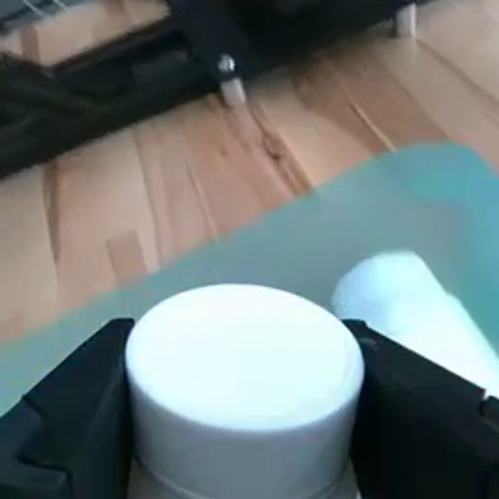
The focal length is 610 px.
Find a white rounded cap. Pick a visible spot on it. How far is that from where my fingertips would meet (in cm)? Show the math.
Where the fingertips would meet: at (247, 343), depth ≈ 10.9 cm
White rounded cap: at (244, 361), depth ≈ 8.6 cm
Ahead = object depth - fingertip depth = 8.6 - 10.9 = -2.3 cm
Right of the fingertips ≈ -0.3 cm
Down from the fingertips ≈ -0.1 cm
Total distance = sqrt(ahead^2 + right^2 + down^2) = sqrt((-2.3)^2 + (-0.3)^2 + (-0.1)^2) = 2.3 cm
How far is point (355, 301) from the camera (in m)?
0.202
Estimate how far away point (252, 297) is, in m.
0.098
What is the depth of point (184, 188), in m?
0.315
